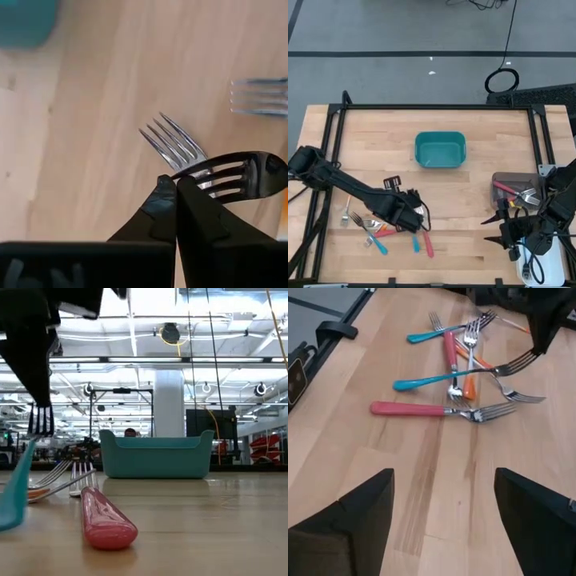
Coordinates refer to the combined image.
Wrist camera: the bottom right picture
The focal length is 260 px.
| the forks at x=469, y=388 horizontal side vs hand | right |
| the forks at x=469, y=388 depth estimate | 39.2 cm |
